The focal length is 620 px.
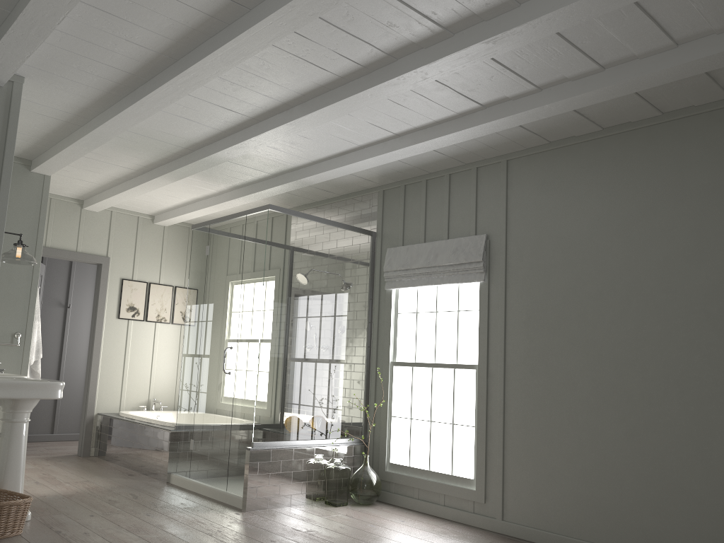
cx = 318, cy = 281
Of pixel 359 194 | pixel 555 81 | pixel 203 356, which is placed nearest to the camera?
pixel 555 81

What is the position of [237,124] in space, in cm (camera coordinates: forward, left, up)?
(448, 58, 113)

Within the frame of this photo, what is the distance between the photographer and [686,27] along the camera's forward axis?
3.00 metres

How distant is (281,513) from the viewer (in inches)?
182

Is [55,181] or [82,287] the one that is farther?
[82,287]

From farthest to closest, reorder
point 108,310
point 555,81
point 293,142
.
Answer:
point 108,310
point 293,142
point 555,81

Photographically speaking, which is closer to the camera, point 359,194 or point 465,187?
point 465,187

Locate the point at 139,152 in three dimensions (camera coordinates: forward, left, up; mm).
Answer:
(5213, 1489, 1076)

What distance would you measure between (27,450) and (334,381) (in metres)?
3.87

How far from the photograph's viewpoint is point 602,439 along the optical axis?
3969mm

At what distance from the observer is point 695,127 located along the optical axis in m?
3.80

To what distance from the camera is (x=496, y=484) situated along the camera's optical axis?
4.47 m

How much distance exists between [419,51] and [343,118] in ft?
3.35

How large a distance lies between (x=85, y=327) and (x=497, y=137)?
592 centimetres

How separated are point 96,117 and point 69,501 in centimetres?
283

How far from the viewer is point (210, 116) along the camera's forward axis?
14.3ft

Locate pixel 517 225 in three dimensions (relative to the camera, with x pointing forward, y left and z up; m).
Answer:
(4.63, -1.48, 0.41)

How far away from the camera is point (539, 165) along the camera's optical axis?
4.56 m

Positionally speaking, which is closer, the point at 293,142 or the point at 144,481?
the point at 293,142

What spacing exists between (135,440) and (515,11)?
5.05m

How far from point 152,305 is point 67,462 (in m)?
1.97

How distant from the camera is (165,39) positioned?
11.0 feet

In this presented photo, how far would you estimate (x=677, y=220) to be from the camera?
3799 millimetres
